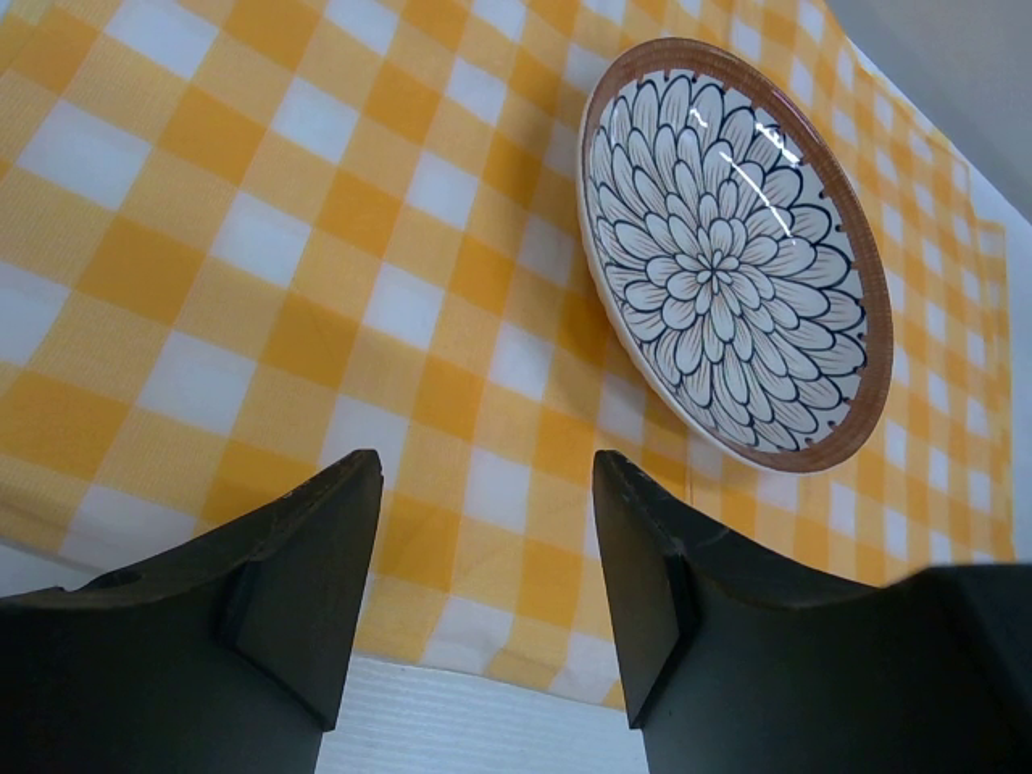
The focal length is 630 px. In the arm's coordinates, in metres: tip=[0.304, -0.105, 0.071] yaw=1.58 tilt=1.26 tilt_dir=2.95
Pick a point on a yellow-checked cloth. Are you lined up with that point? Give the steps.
Yellow-checked cloth: at (292, 241)
Where the gripper would land if lowered straight down: (401, 498)
Gap right in the picture ~ -0.041 m
Gap up in the picture ~ 0.079 m
Picture right, in the arm's axes = (cos(yaw), sin(yaw)) = (cos(1.58), sin(1.58)) = (-0.009, 1.000)
Picture up, in the arm's axes = (-sin(yaw), cos(yaw)) = (-1.000, -0.009)
Move = gap right * picture right + gap up * picture up = -0.041 * (-0.009, 1.000) + 0.079 * (-1.000, -0.009) = (-0.079, -0.042) m
Target = tip + move = (0.304, -0.105) + (-0.079, -0.042) = (0.225, -0.147) m
Distance to move = sqrt((-0.079)**2 + (-0.042)**2) = 0.089 m
Lined up (within 0.02 m)? 0.089 >= 0.02, so no
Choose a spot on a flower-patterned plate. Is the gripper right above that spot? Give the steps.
Flower-patterned plate: at (729, 241)
Where the gripper would land if lowered straight down: (401, 498)
Gap right in the picture ~ 0.164 m
Gap up in the picture ~ 0.140 m
Picture right, in the arm's axes = (cos(yaw), sin(yaw)) = (cos(1.58), sin(1.58)) = (-0.009, 1.000)
Picture up, in the arm's axes = (-sin(yaw), cos(yaw)) = (-1.000, -0.009)
Move = gap right * picture right + gap up * picture up = 0.164 * (-0.009, 1.000) + 0.140 * (-1.000, -0.009) = (-0.141, 0.163) m
Target = tip + move = (0.304, -0.105) + (-0.141, 0.163) = (0.163, 0.058) m
Distance to move = sqrt((-0.141)**2 + 0.163**2) = 0.216 m
Lined up (within 0.02 m)? 0.216 >= 0.02, so no
